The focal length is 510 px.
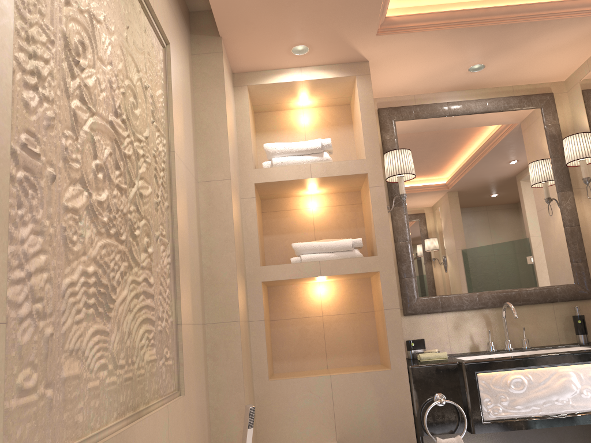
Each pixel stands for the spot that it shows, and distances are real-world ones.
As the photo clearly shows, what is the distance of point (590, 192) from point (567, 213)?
21 centimetres

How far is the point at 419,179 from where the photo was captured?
3.20 meters

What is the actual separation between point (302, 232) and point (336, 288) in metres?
0.38

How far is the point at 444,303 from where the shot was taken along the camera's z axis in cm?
302

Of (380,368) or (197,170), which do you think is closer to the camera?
(197,170)

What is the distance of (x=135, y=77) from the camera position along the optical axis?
1606mm

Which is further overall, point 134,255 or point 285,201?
point 285,201

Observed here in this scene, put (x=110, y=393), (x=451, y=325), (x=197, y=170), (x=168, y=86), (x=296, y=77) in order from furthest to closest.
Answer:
(x=451, y=325) → (x=296, y=77) → (x=197, y=170) → (x=168, y=86) → (x=110, y=393)

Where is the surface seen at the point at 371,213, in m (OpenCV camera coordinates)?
(0.40, -0.04, 2.71)

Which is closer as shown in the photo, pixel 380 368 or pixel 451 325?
pixel 380 368

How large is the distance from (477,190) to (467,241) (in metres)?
0.33

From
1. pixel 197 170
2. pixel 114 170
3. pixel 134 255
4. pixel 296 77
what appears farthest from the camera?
pixel 296 77

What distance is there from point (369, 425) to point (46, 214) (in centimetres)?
199

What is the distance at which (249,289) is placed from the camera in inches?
103

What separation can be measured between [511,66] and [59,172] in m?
2.81

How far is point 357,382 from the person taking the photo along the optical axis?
2508 mm

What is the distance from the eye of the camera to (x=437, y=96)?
3.32m

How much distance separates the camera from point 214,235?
2.29 m

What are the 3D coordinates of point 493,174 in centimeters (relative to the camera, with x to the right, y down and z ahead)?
(123, -29, 319)

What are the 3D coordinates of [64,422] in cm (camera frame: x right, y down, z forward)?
(-43, 37, 95)

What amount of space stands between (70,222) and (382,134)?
2.48 meters

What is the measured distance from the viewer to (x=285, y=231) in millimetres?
3046

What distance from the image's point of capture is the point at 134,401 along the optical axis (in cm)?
133
